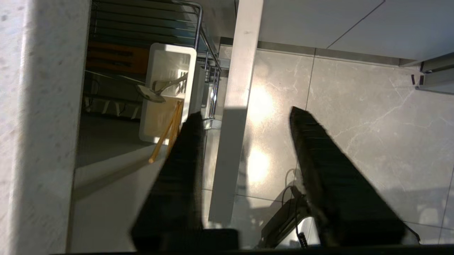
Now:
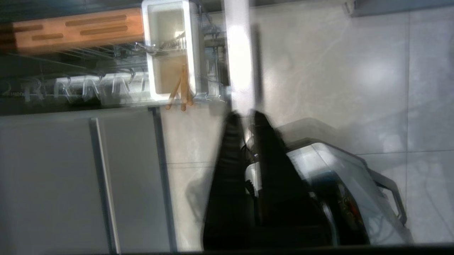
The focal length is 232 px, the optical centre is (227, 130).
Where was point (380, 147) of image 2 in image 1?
[416, 218]
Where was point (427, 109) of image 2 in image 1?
out of view
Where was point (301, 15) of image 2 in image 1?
[369, 76]
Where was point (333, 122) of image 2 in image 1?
[376, 183]
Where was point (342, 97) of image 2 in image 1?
[390, 161]
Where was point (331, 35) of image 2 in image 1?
[392, 101]
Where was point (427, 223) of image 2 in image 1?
out of view
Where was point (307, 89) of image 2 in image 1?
[360, 147]
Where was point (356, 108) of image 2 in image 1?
[401, 174]
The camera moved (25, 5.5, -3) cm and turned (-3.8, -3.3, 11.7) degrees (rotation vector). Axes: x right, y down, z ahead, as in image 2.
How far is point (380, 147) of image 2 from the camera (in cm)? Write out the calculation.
Match in image 1: (416, 218)
Lens distortion: small
Without the rotation = (416, 218) rotated by (3.8, 3.3, -11.7) degrees = (449, 163)
Parallax in x = 449 - 380 = 69 px
Pixels from centre = 449 - 227 = 222 px
Depth = (focal length · move right - pixels from centre · move ahead) / parallax = (232 · 25 - 222 · (-3)) / 69 = (5800 - (-666)) / 69 = 6466 / 69 = 93.7 cm
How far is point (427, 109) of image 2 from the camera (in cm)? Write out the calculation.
Match in image 1: out of view, so can't triangulate
Estimated depth ≈ 87.8 cm
